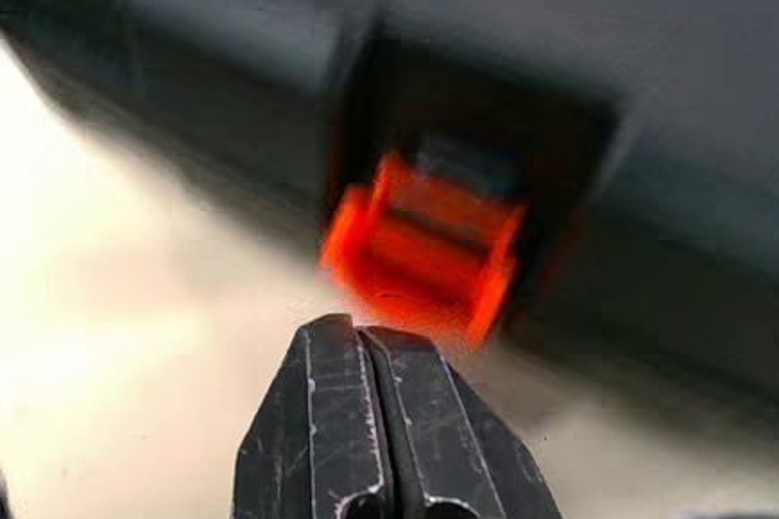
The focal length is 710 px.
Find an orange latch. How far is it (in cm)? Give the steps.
Position in the image: (419, 246)
Endpoints: (336, 216), (509, 285)
Apparent span = √((509 − 336)² + (285 − 216)²) = 186 px
Real span ≈ 2.8 cm
Distance from the camera = focal length × real span / apparent span = 710 × 2.8 / 186 = 10.7 cm
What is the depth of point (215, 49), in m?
0.104
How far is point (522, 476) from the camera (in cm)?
6.6
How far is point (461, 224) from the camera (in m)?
0.107
